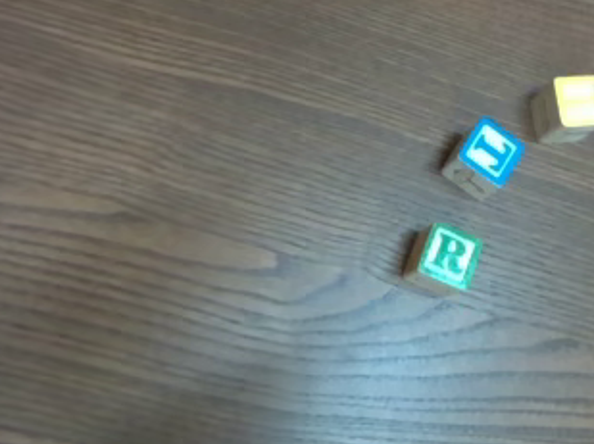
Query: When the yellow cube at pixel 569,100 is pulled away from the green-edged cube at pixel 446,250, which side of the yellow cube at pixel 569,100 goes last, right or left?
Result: left
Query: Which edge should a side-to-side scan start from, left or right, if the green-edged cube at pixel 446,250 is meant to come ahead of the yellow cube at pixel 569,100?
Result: left
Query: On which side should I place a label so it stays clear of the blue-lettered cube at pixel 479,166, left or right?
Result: left
